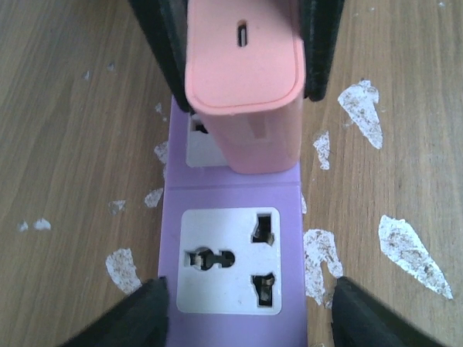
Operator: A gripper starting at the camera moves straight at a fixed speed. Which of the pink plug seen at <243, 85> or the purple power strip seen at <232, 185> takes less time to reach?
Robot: the pink plug
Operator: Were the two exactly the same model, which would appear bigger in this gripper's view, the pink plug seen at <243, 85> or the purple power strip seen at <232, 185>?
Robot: the pink plug
